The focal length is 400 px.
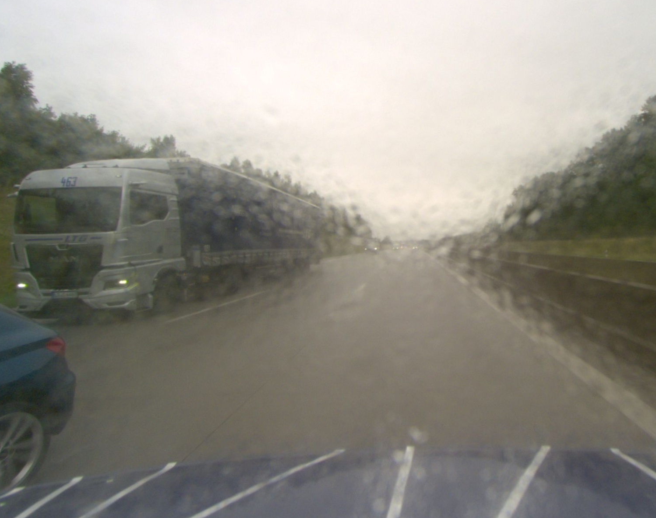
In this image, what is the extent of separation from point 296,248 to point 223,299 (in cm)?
703

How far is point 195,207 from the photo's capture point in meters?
12.2

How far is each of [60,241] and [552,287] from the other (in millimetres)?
10192

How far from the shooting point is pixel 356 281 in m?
17.9

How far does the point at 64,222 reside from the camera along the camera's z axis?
1114 cm

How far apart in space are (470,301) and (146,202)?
8420 mm

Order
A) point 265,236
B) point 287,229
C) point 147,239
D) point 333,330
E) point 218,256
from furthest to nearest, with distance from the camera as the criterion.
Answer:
point 287,229 > point 265,236 > point 218,256 > point 147,239 > point 333,330

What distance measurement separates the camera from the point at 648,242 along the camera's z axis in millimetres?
40744

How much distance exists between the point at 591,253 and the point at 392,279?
38.0m

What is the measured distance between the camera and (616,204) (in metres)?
65.4

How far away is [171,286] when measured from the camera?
1061 centimetres

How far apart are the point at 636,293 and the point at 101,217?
13828 mm

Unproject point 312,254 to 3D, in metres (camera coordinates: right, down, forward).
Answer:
(-0.65, -0.27, 23.66)

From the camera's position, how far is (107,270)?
31.3 feet

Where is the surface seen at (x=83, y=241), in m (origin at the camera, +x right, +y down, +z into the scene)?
(-4.91, -0.38, 9.63)

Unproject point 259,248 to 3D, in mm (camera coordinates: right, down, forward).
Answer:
(-2410, -431, 16253)

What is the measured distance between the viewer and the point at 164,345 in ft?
25.7

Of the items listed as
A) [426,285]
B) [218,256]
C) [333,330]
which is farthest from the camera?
[426,285]

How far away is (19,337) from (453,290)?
11637 millimetres

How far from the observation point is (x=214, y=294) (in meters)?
12.7

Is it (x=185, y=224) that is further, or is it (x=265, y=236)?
(x=265, y=236)

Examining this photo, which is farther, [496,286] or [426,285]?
[426,285]

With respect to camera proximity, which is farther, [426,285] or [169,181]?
[426,285]
